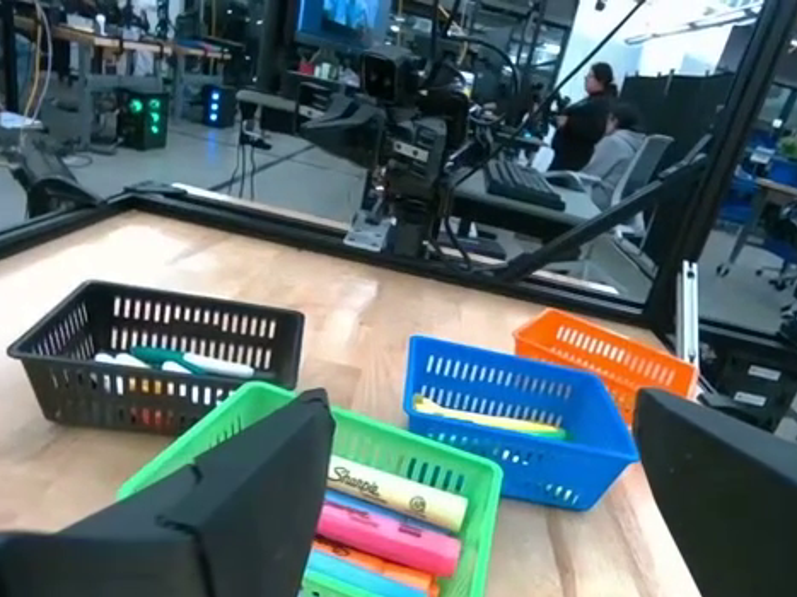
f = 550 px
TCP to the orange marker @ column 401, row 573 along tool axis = 0.121 metres
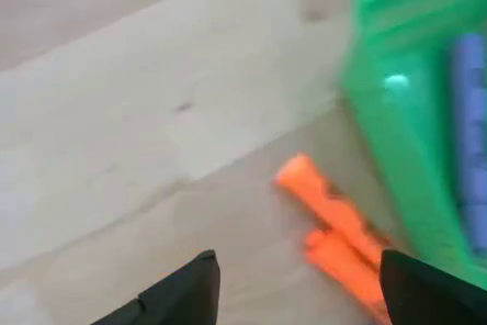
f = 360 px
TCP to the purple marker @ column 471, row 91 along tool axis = 0.104 metres
